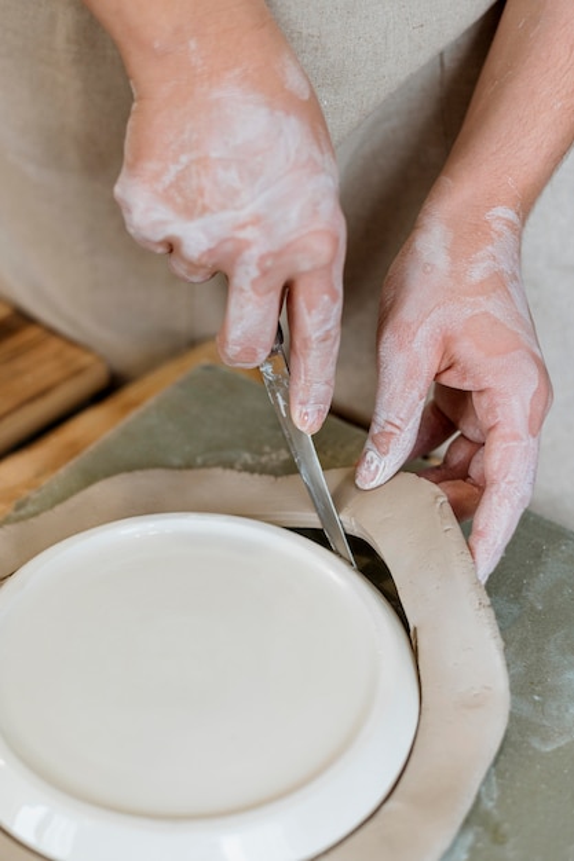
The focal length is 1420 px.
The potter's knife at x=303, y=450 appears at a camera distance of 0.630m.
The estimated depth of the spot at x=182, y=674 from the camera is 0.573m.
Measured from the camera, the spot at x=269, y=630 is 0.593m away.
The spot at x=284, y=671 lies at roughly 0.577m from the camera.
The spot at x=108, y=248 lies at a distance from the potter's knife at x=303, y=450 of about 0.268m.
